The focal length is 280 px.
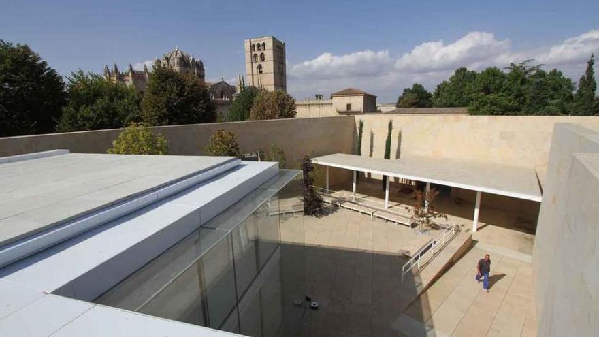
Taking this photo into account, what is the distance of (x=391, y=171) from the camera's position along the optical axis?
14.2 metres

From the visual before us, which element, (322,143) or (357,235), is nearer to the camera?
(357,235)

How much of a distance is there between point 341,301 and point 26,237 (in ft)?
24.4

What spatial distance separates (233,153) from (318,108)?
85.2 feet

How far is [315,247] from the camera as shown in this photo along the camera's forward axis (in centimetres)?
1133

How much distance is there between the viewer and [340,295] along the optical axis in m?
8.45

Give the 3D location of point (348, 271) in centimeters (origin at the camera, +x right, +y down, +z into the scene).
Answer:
(169, 351, 970)

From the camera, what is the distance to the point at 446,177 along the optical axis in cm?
1296

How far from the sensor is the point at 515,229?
1327 cm

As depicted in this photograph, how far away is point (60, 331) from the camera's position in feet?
5.43

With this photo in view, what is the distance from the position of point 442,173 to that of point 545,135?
571 cm

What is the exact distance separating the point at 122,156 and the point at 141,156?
60 centimetres

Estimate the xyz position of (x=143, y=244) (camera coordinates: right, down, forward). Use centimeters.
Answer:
(-147, 72, 268)

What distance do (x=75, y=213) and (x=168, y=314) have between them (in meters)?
1.41

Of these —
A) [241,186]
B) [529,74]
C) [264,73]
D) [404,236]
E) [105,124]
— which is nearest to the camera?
[241,186]

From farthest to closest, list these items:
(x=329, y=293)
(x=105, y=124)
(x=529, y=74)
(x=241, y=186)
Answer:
(x=529, y=74) > (x=105, y=124) > (x=329, y=293) > (x=241, y=186)

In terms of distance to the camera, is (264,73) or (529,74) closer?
(529,74)

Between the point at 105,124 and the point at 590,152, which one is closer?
the point at 590,152

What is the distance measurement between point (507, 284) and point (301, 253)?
6.68 m

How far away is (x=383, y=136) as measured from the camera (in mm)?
20484

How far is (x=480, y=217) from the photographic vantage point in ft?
47.7

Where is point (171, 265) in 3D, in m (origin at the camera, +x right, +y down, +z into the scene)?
(-1.26, 0.95, 2.79)

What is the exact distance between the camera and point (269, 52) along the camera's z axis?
188 feet
